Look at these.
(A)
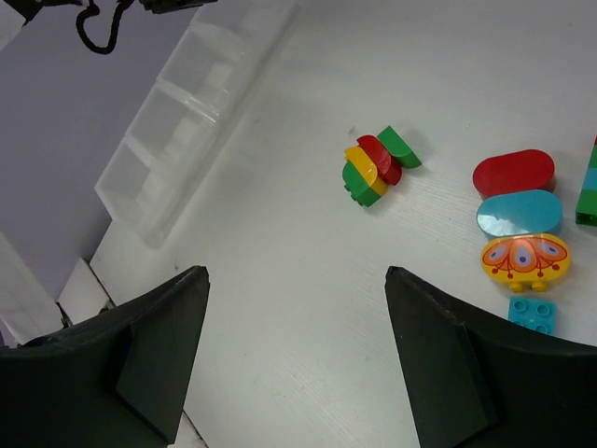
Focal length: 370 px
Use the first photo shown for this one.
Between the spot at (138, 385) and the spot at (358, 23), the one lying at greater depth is the spot at (358, 23).
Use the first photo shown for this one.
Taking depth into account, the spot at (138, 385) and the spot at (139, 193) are 28.6 inches apart.
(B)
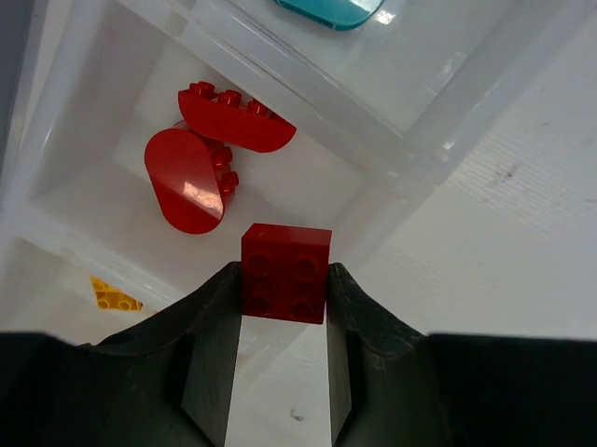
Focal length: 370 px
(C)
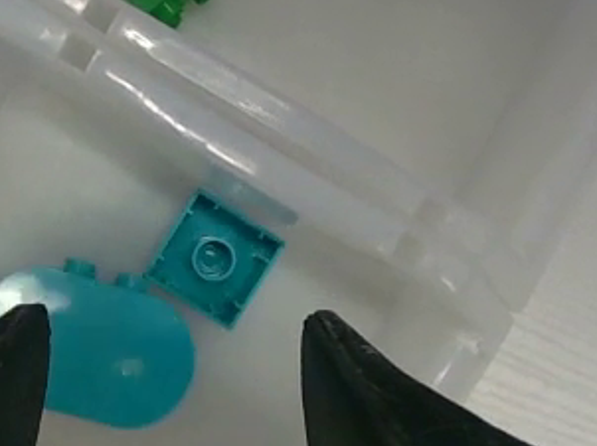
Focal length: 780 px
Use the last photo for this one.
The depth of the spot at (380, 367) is 4.4 inches.
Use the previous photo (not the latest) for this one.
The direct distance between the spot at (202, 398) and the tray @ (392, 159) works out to 4.5 inches.
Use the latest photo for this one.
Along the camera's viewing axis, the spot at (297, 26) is 10.1 inches out.
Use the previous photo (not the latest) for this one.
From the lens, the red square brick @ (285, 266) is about 5.2 inches away.
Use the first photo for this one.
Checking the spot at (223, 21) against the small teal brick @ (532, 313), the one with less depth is the small teal brick @ (532, 313).
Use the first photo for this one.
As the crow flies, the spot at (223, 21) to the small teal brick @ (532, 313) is 27.4 inches.
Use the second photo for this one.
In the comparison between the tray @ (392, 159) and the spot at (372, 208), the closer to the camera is the tray @ (392, 159).
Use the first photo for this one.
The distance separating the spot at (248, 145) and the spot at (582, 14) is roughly 17.1 inches.
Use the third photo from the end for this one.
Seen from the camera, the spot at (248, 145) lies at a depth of 23.3 inches.
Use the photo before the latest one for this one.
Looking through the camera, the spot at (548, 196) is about 9.3 inches away.
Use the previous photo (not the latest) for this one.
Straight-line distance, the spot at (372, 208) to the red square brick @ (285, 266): 3.8 inches.
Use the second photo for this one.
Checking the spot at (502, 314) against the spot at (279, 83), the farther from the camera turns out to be the spot at (502, 314).
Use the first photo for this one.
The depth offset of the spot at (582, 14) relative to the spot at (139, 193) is -15.6 inches.
